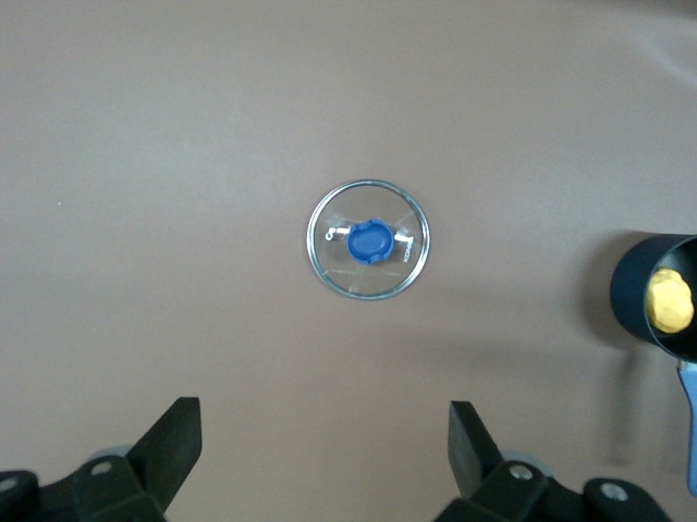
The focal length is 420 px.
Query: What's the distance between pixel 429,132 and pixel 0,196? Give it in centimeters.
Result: Around 61.5 cm, point to point.
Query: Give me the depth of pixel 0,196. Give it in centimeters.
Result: That's 59.5 cm.
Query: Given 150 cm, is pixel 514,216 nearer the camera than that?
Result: Yes
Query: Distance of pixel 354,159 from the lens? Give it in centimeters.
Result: That's 59.5 cm.
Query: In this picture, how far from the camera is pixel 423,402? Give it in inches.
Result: Depth: 24.7 in.
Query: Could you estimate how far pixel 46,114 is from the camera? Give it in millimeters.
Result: I'd estimate 585 mm.
